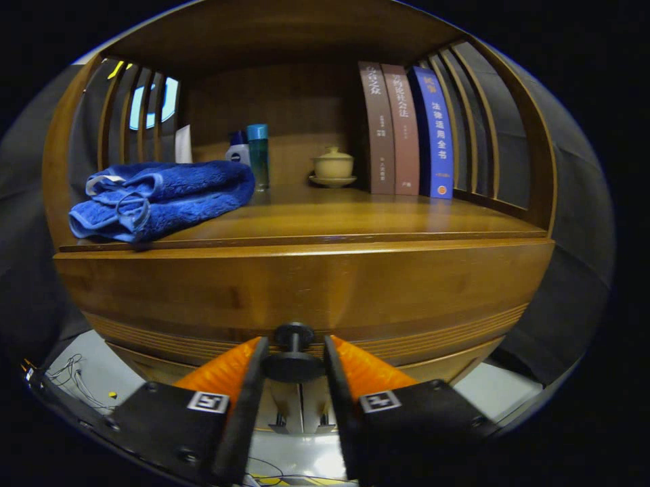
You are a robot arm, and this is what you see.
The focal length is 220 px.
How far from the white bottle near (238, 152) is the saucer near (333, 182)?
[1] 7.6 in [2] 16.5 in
[1] 7.6 in
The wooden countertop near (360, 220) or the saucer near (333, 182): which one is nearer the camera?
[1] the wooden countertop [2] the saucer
[1] the wooden countertop
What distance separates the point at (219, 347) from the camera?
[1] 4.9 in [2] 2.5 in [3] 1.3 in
[1] 4.9 in
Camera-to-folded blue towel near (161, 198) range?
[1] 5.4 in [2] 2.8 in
[1] 5.4 in
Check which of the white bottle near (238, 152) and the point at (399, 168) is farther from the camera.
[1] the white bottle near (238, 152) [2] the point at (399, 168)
[1] the white bottle near (238, 152)
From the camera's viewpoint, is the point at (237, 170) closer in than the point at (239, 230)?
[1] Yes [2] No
[2] No
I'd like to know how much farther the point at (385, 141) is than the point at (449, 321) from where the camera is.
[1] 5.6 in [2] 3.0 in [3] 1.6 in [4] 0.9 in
[1] 5.6 in
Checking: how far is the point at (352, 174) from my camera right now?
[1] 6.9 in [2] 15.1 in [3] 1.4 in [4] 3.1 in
[2] 15.1 in
